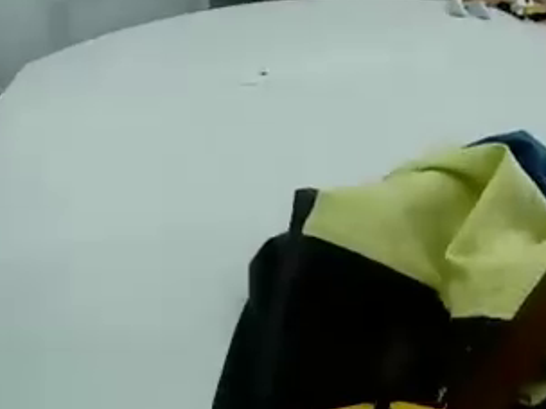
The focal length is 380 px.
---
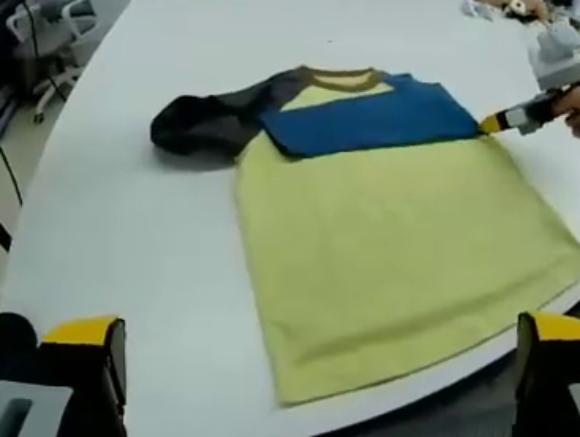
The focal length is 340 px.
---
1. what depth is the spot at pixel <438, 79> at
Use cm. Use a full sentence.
The spot at pixel <438, 79> is at a depth of 51.8 cm.
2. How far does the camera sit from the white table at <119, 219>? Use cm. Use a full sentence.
From the look of it, the white table at <119, 219> is 30.2 cm from the camera.
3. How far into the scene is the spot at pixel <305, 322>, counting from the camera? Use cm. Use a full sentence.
The estimated depth of the spot at pixel <305, 322> from the camera is 25.0 cm.
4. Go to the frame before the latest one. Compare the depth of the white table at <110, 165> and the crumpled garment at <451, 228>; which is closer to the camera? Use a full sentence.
Checking the white table at <110, 165> against the crumpled garment at <451, 228>, the one with less depth is the crumpled garment.
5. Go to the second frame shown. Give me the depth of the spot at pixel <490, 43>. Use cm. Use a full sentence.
Relative to the camera, the spot at pixel <490, 43> sits at a depth of 70.9 cm.
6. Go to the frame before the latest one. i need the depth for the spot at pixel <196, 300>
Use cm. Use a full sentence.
From the look of it, the spot at pixel <196, 300> is 21.2 cm from the camera.
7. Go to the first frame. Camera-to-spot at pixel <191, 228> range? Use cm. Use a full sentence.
Looking through the camera, the spot at pixel <191, 228> is about 26.0 cm away.
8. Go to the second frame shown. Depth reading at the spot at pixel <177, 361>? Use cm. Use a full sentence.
Looking through the camera, the spot at pixel <177, 361> is about 22.7 cm away.
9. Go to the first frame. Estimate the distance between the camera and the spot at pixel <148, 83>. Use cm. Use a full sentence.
The camera depth at the spot at pixel <148, 83> is 49.9 cm.
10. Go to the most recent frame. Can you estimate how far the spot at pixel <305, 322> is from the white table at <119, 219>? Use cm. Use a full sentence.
Measured point to point, the white table at <119, 219> and the spot at pixel <305, 322> are 20.2 cm apart.
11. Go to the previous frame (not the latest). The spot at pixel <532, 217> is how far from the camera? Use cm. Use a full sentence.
The spot at pixel <532, 217> is at a depth of 12.3 cm.
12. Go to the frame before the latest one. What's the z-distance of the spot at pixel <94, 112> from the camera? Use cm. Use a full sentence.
Along the camera's viewing axis, the spot at pixel <94, 112> is 44.5 cm out.
